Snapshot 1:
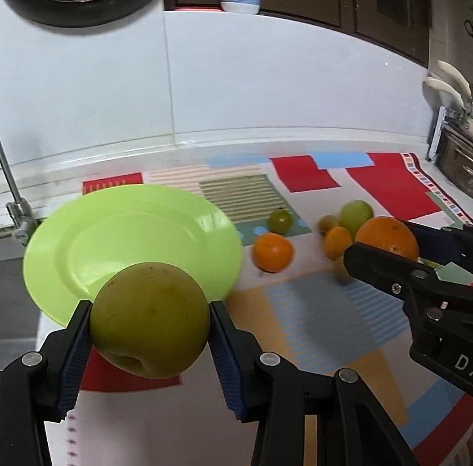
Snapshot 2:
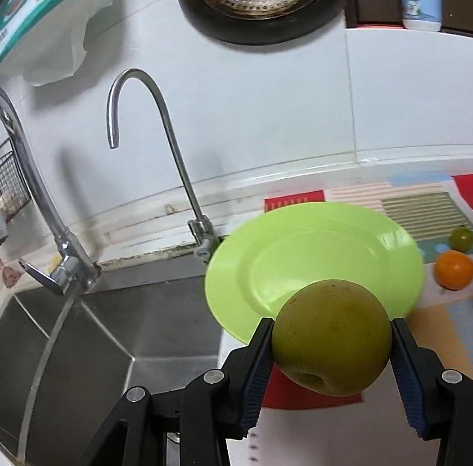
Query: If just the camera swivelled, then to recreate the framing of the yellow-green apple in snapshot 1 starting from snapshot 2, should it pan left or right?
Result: right
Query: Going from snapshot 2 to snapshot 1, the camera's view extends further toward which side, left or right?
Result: right
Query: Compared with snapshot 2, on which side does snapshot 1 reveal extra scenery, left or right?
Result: right
